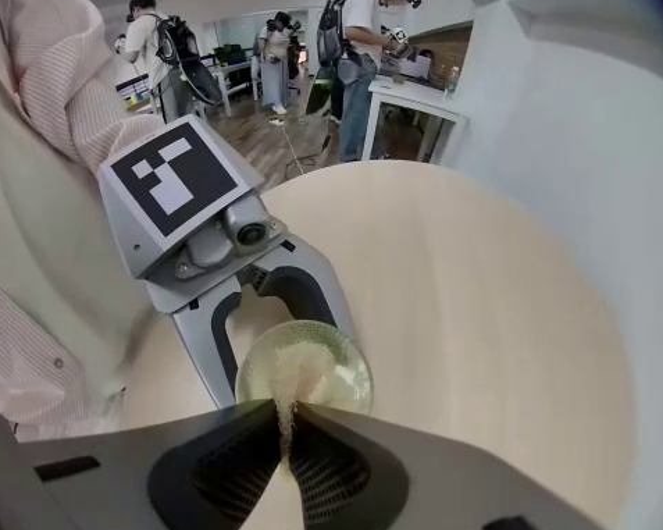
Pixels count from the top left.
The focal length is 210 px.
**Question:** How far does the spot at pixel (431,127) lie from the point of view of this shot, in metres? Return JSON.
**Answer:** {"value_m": 1.625}

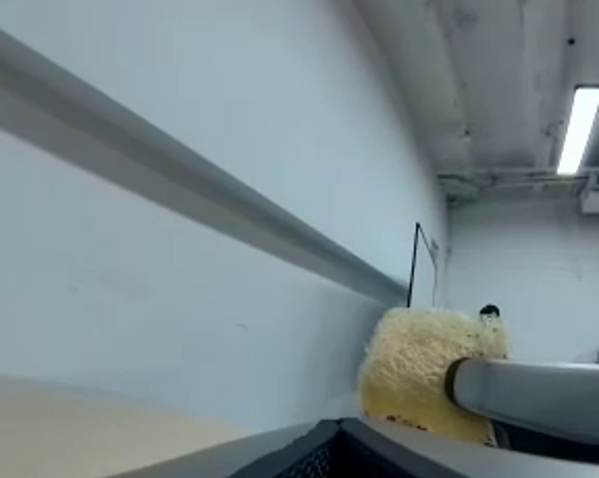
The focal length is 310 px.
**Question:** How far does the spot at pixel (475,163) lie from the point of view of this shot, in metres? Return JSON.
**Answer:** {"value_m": 2.901}

